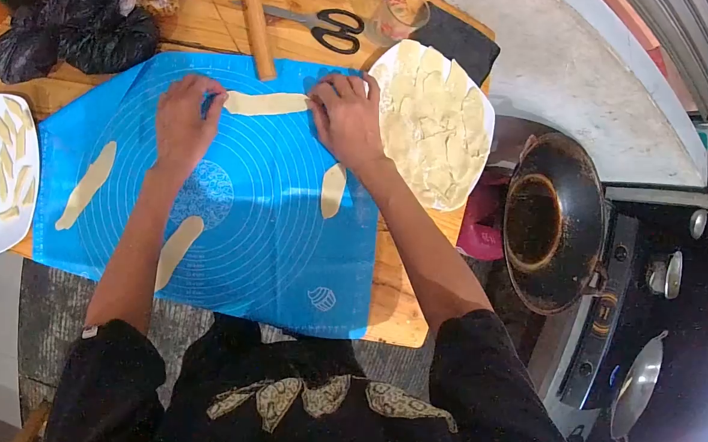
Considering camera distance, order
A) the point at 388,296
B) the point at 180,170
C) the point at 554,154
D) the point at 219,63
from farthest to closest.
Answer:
the point at 554,154 > the point at 388,296 > the point at 219,63 > the point at 180,170

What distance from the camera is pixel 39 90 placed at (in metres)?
0.341

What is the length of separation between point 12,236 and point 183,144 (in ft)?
0.919

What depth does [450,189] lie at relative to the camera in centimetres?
55.6

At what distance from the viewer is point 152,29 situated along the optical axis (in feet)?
1.269

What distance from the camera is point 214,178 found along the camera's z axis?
452 millimetres

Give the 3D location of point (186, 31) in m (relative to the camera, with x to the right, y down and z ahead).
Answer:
(-0.219, -0.270, 0.426)

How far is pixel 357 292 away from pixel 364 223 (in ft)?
0.333

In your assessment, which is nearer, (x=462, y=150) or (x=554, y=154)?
(x=462, y=150)

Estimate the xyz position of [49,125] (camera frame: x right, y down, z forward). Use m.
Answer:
(-0.395, -0.140, 0.356)

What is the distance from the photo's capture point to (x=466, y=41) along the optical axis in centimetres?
55.8

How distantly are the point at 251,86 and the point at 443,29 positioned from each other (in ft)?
1.084

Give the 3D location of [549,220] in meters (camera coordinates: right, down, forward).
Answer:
(0.596, -0.013, 1.006)

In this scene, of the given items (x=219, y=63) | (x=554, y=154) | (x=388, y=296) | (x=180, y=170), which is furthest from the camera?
(x=554, y=154)

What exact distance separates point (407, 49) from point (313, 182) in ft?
0.833

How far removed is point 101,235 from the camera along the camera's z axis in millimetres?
398

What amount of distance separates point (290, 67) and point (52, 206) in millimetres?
380

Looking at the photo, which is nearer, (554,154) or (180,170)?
(180,170)

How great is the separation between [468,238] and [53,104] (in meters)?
1.084

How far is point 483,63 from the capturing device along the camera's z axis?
0.576 meters

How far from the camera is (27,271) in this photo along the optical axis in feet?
3.098

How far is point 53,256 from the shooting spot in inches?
14.64
